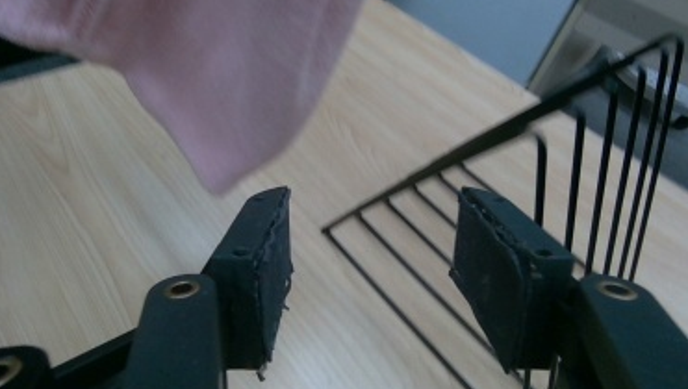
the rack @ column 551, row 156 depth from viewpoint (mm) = 424
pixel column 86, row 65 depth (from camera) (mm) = 412
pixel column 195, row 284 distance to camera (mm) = 69
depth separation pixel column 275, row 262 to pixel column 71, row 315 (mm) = 171
